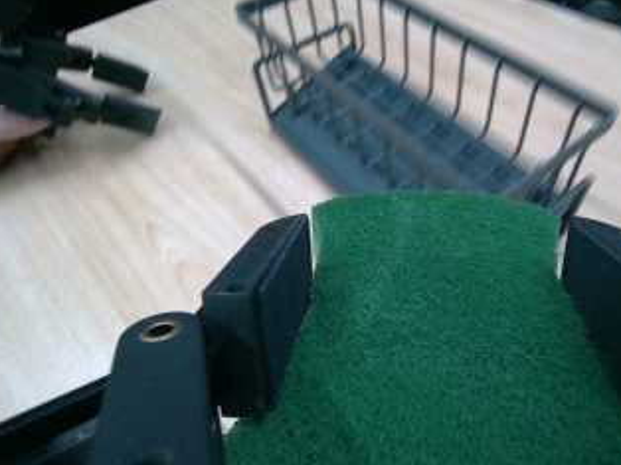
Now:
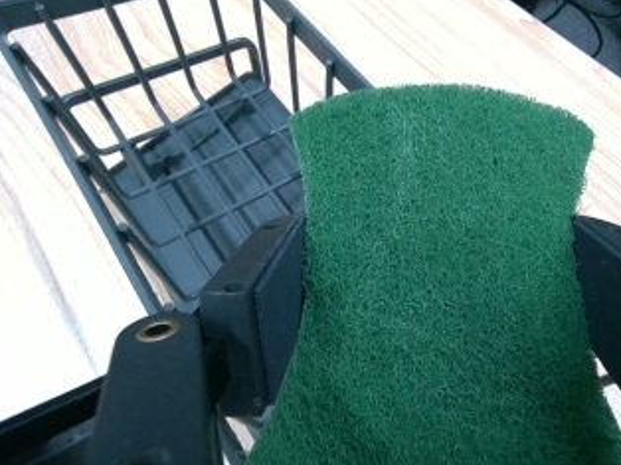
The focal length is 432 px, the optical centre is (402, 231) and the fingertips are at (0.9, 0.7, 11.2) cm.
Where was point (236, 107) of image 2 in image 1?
[345, 63]
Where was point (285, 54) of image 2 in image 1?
[377, 31]
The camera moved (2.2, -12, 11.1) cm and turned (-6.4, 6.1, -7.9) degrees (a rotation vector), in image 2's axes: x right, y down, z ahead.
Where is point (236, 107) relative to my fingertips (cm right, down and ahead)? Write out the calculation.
Same point in image 1: (345, 63)
Lens distortion: small
Corrected for the turn = (345, 63) rotated by (6.4, -6.1, 7.9) degrees = (322, -9)
Parallax in y = -9 - 107 = -116 px
Pixels from centre = -9 - 231 = -240 px
Depth = (focal length * move down - pixels from centre * move ahead) / parallax = (432 * (-12) - (-240) * 11.1) / (-116) = (-5184 - (-2664)) / (-116) = -2520 / (-116) = 21.7 cm
Right of the camera = (x - centre x) * depth / focal length = (236 - 402) * 21.7 / 432 = -8.3 cm
Down from the camera = (y - centre y) * depth / focal length = (107 - 231) * 21.7 / 432 = -6.2 cm
Offset = (right, down, depth) - fingertips = (-8.3, -6.2, 21.7) - (0.9, 0.7, 11.2) = (-9.2, -6.9, 10.5) cm
Between the fingers? no
